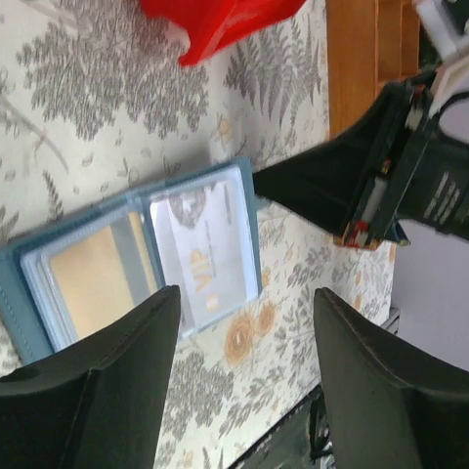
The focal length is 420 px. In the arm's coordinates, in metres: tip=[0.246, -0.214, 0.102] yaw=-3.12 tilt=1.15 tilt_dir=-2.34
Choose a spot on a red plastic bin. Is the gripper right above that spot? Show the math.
Red plastic bin: at (218, 21)
Spot straight below the gripper: (90, 261)
Error right in the picture ≈ 0.050 m
Error up in the picture ≈ 0.111 m
Picture right, in the arm's axes = (cos(yaw), sin(yaw)) = (cos(-3.12), sin(-3.12)) = (-1.000, -0.022)
Picture up, in the arm's axes = (-sin(yaw), cos(yaw)) = (0.022, -1.000)
Move = error right × picture right + error up × picture up = 0.050 × (-1.000, -0.022) + 0.111 × (0.022, -1.000) = (-0.048, -0.112) m
New position = tip + move = (0.246, -0.214) + (-0.048, -0.112) = (0.198, -0.326) m
Length of the move = √((-0.048)² + (-0.112)²) = 0.122 m
Lined up (within 0.02 m)? 0.122 ≥ 0.02, so no
